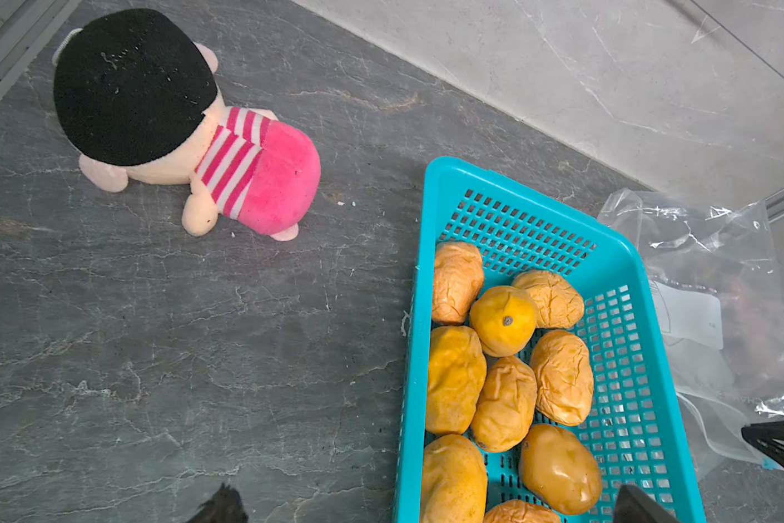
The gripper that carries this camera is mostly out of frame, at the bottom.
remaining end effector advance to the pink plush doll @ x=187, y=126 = 25 cm.
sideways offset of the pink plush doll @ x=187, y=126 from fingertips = Left: 18 cm.
